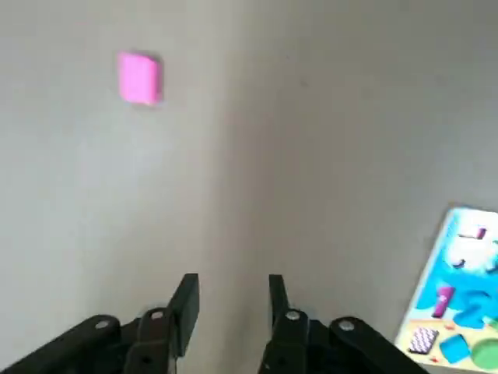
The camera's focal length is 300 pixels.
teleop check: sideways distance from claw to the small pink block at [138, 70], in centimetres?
left 7.9 centimetres
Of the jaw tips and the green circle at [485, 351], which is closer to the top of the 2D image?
the jaw tips
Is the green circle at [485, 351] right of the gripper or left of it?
right
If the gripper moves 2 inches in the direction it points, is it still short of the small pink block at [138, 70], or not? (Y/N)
Y
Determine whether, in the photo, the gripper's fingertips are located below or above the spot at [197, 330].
above
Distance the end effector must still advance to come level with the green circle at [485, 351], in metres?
0.155 metres
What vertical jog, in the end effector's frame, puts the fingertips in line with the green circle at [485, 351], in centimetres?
down 14.2 centimetres
